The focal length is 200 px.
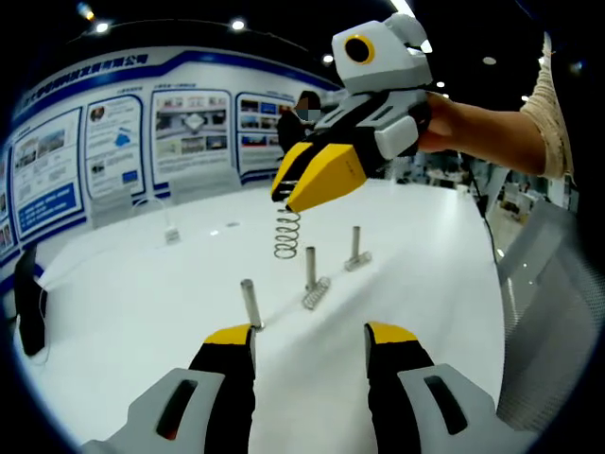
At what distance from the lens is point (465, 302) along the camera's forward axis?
0.188m

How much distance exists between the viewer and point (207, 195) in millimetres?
1020

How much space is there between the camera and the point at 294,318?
0.201 meters

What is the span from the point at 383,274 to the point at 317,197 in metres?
0.213

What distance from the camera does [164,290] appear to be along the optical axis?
0.232 m

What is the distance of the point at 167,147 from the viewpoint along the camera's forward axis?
60.31 inches

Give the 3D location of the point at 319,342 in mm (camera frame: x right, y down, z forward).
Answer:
(13, 104, 168)

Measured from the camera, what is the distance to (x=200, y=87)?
1545 millimetres

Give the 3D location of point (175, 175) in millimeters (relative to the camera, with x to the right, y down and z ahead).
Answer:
(-1331, -575, 1683)

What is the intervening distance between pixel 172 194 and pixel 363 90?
1.041 m

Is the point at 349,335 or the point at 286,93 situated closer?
the point at 349,335

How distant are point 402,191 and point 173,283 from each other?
1119mm

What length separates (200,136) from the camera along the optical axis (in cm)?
175.6

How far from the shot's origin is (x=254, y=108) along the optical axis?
210.7 centimetres

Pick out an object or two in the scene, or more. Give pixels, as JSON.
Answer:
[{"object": "spring", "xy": [285, 232]}]

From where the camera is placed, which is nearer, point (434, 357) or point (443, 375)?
point (443, 375)

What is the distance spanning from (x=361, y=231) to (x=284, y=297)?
0.892 feet

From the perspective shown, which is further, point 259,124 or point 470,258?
point 259,124
